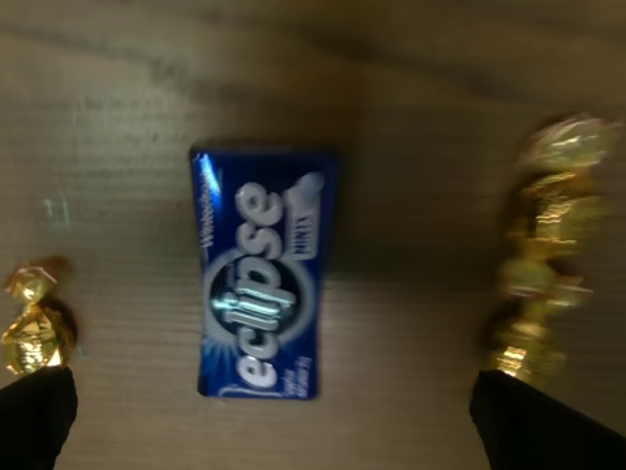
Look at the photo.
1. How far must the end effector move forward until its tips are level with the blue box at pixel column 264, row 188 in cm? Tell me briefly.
About 2.6 centimetres along the axis.
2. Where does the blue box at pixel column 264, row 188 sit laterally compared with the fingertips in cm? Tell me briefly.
0.4 centimetres to the left, approximately.
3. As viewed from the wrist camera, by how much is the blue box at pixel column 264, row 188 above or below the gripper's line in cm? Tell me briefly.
Should be 3.5 centimetres up.
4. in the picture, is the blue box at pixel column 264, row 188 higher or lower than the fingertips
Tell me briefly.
In the picture, the blue box at pixel column 264, row 188 appears higher than the fingertips.
